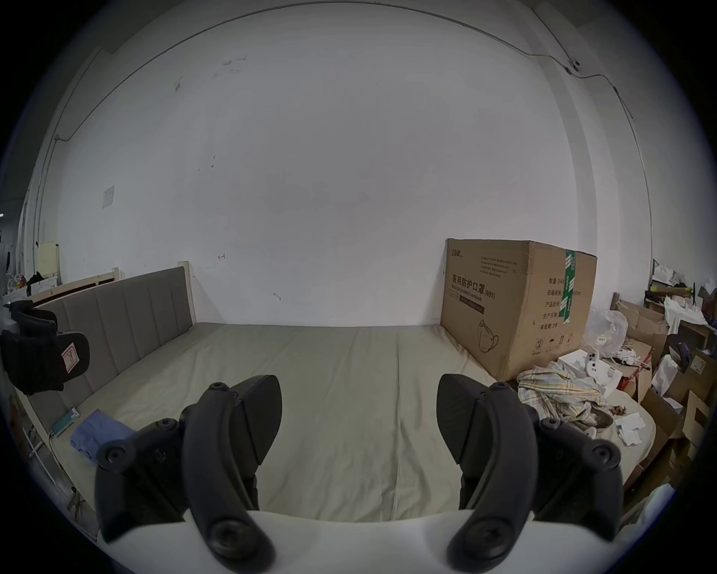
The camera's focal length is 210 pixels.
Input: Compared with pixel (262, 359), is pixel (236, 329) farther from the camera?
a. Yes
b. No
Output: a.
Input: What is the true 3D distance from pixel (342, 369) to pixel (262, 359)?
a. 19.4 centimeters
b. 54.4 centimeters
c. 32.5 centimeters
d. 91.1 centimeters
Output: c.
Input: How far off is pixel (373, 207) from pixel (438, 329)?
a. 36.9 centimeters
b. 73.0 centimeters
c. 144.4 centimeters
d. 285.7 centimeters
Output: b.
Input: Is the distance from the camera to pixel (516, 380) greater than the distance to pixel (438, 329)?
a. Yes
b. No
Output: b.
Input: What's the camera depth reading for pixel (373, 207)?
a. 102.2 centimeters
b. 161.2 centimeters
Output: a.
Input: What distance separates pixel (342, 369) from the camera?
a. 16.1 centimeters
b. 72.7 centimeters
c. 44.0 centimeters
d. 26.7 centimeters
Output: b.
